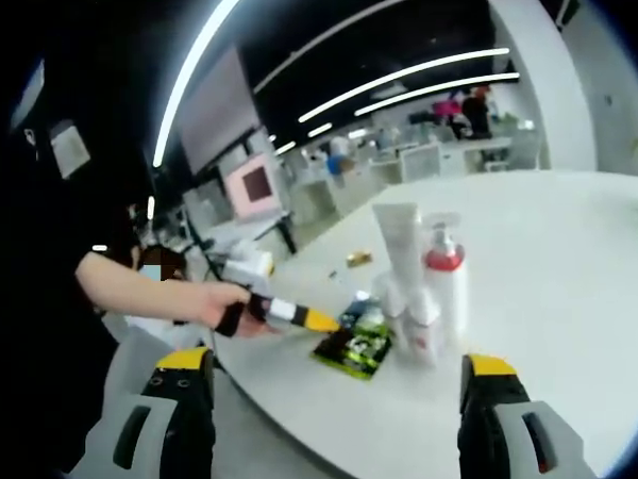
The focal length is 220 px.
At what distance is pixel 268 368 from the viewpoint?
12.68 inches

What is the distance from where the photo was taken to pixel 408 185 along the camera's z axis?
3.554 ft

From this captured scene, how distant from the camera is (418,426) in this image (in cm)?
15.4

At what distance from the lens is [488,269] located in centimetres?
31.7

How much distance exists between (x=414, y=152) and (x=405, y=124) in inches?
116.12

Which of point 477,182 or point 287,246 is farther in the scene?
point 287,246

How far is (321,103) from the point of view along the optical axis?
4192 millimetres

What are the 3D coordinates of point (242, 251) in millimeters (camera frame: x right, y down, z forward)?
(-116, 18, 330)

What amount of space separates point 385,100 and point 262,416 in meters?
4.912

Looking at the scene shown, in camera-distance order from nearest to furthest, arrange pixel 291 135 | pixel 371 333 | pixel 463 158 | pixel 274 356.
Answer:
pixel 371 333
pixel 274 356
pixel 463 158
pixel 291 135

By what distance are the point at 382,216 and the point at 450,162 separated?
7.372ft

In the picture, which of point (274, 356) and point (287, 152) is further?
point (287, 152)

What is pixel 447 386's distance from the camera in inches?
7.16

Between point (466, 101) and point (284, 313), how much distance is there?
14.534ft

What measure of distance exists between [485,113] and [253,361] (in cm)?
446.9

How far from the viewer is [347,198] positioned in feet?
9.878

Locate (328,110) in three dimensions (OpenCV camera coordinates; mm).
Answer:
(162, -2777, 4275)

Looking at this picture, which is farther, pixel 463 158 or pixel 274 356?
pixel 463 158

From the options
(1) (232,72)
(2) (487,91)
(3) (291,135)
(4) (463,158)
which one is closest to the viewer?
(1) (232,72)

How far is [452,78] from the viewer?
2.938 metres

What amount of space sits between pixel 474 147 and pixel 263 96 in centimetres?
367.9

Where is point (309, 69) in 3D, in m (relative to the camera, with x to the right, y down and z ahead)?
(-0.197, -2.949, 3.101)

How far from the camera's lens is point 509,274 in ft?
0.913
